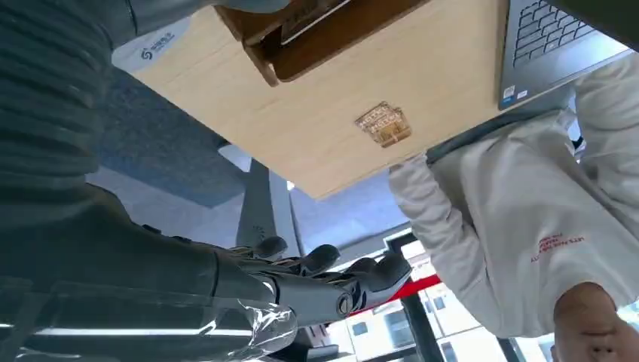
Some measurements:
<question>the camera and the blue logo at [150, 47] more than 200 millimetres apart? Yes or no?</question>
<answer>Yes.</answer>
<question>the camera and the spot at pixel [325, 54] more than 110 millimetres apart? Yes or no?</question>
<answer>Yes.</answer>
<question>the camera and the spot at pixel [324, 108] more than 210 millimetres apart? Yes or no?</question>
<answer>Yes.</answer>
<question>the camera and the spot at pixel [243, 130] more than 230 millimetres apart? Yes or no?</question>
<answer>Yes.</answer>
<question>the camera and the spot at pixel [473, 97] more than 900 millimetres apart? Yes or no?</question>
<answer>No.</answer>
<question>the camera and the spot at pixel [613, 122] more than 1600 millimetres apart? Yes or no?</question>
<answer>No.</answer>
